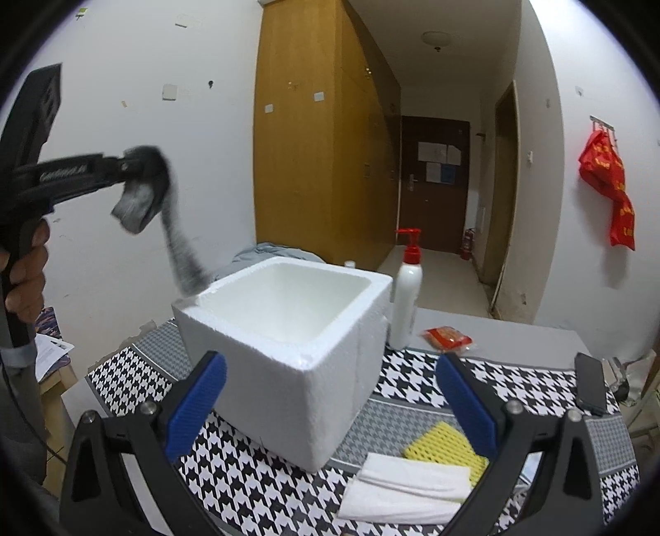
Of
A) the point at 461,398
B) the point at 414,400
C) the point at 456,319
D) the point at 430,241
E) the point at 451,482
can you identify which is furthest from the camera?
the point at 430,241

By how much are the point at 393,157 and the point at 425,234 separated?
4.294 ft

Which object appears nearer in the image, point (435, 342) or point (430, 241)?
point (435, 342)

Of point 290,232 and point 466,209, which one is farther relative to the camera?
point 466,209

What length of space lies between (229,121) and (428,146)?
2.954 meters

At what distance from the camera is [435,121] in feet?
9.563

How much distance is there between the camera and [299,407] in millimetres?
160

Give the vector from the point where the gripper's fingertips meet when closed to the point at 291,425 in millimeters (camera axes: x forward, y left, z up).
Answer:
(47, 32, -79)

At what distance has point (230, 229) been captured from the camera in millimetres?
1472

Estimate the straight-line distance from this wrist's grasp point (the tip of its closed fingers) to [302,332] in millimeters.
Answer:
233

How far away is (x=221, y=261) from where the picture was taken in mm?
1456

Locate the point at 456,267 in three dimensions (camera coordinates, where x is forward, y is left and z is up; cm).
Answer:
(297.9, -162.0, 16.9)

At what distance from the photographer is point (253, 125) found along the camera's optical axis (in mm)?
1414

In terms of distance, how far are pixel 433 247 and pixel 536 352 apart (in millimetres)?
3547

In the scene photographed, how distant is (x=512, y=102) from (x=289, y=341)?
2456mm

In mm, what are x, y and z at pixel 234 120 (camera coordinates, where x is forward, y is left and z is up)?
(1254, 592, 991)

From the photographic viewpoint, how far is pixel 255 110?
4.483 feet

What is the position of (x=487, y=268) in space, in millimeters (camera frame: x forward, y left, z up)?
(2419, -1741, 136)

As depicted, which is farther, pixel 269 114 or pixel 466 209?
pixel 466 209

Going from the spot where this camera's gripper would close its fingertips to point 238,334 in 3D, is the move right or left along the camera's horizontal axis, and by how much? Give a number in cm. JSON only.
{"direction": "left", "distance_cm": 6.9}

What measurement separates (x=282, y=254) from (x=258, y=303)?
4.202 ft

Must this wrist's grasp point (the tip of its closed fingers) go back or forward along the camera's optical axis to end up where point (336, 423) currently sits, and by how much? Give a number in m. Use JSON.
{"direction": "forward", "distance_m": 0.076}

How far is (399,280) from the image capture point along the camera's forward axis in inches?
14.56

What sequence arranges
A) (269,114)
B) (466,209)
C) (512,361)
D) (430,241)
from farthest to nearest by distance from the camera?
1. (430,241)
2. (466,209)
3. (269,114)
4. (512,361)

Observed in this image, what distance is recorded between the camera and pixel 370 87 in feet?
5.490

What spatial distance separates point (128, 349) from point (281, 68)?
171.8 centimetres

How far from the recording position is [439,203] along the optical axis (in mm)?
3362
